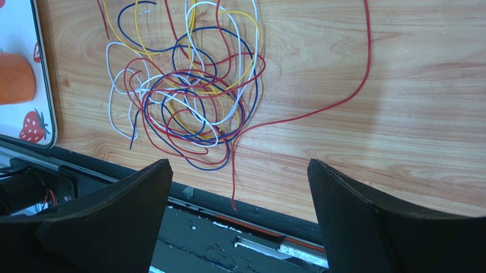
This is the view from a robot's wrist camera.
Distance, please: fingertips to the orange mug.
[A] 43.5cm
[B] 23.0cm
A
